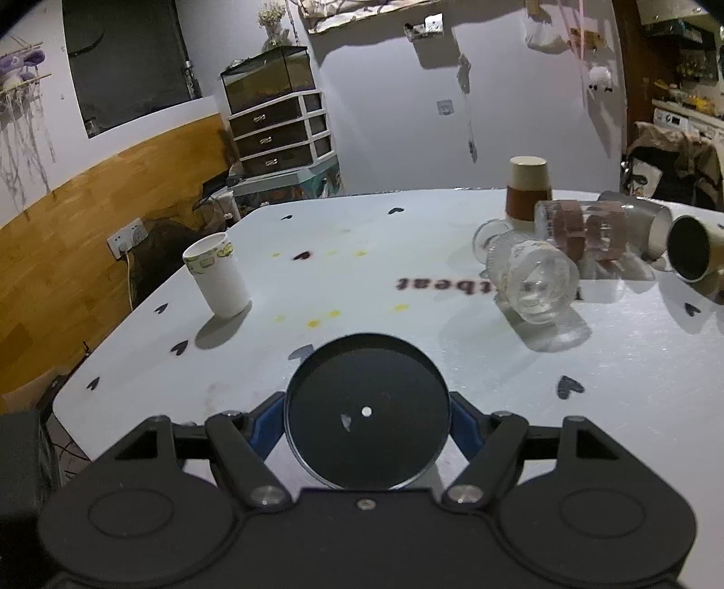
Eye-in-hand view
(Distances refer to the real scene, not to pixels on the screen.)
dist the spot at pixel column 374, row 80 to the spot at pixel column 88, row 344: 139 centimetres
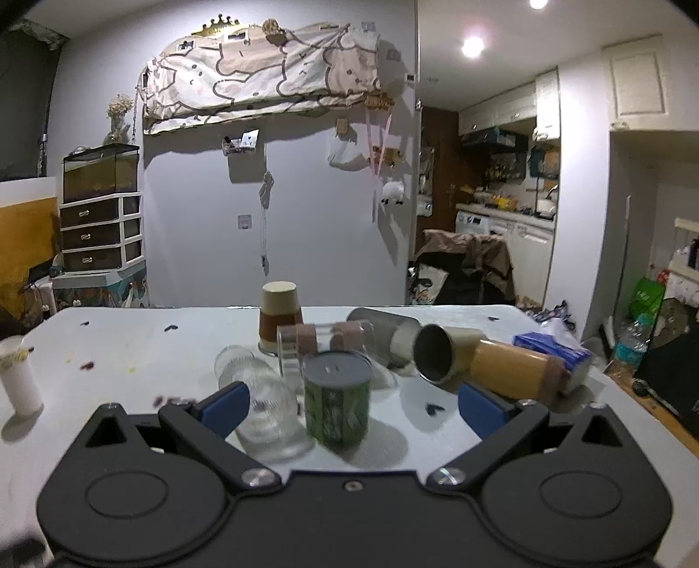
dist the spot at pixel column 535, row 262 to the spot at pixel column 534, row 299: 26 centimetres
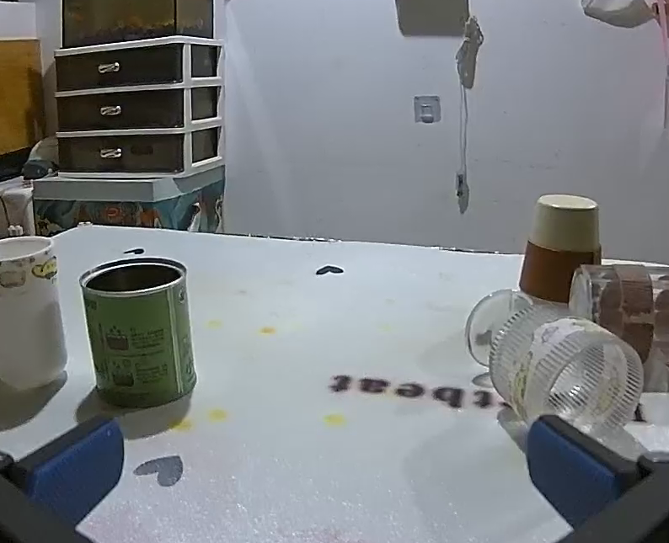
dist the spot at pixel column 575, row 300 to the spot at pixel column 331, row 294: 24 centimetres
